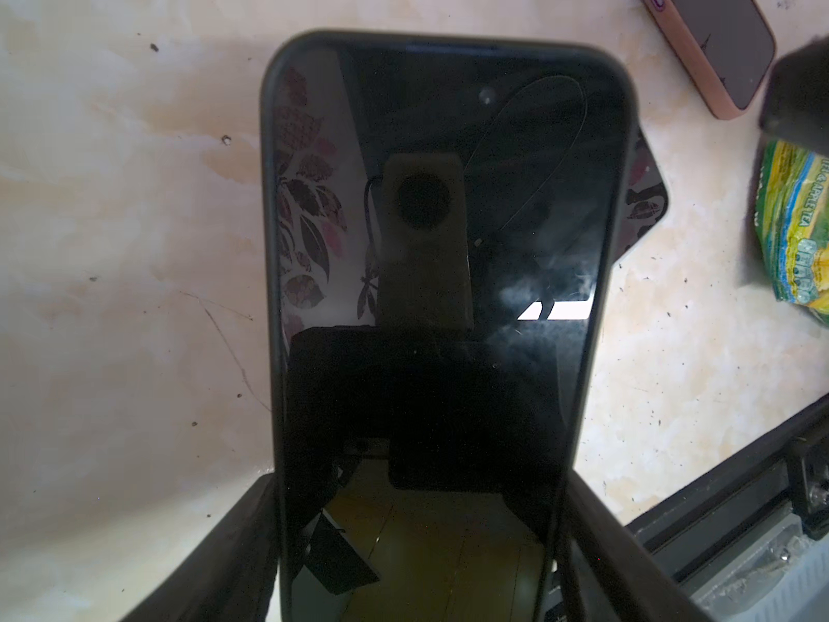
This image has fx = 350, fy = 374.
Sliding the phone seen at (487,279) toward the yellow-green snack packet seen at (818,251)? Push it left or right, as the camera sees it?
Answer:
right
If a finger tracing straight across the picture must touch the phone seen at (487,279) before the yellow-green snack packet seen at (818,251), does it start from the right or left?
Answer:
left
